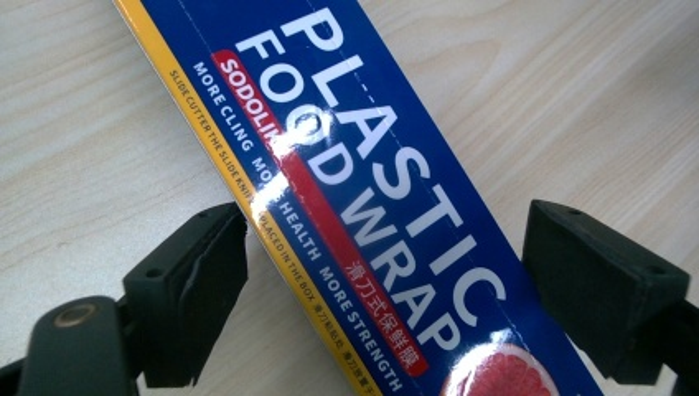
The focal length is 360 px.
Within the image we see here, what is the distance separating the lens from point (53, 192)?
11.7cm

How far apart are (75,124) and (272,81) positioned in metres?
0.078

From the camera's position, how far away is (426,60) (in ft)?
0.497

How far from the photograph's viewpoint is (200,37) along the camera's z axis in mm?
81

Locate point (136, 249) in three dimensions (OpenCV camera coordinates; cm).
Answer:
(-7.2, 1.7, 12.0)

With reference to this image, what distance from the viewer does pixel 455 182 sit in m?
0.086

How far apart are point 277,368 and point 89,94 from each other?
4.53 inches

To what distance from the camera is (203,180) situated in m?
0.127

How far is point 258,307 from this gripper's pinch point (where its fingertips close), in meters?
0.053

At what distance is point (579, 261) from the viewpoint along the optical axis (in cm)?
7.3

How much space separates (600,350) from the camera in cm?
6.9

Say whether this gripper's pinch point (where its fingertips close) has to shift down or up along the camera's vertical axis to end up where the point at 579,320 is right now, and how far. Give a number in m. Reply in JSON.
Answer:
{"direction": "down", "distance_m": 0.018}

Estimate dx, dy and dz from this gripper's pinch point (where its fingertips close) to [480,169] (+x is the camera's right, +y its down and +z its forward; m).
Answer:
(0.045, -0.020, 0.036)

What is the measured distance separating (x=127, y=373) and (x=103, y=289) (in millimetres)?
84

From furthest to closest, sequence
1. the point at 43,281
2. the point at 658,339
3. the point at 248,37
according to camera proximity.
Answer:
the point at 43,281
the point at 248,37
the point at 658,339

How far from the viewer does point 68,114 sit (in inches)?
4.75

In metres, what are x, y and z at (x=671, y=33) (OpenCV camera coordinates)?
(0.165, -0.084, 0.182)

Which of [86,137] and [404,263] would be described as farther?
[86,137]

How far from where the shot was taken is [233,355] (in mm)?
121

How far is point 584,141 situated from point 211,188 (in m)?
0.162

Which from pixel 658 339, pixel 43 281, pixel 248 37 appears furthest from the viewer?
pixel 43 281

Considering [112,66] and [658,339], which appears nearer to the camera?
[658,339]

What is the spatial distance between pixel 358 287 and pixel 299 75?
0.190 feet

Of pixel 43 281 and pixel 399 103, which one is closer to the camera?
pixel 399 103

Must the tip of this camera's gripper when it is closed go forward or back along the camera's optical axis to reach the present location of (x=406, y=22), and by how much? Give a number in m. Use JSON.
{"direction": "forward", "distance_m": 0.038}

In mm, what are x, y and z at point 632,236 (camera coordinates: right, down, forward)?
(128, 17, 161)

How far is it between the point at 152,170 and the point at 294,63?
6.9 centimetres
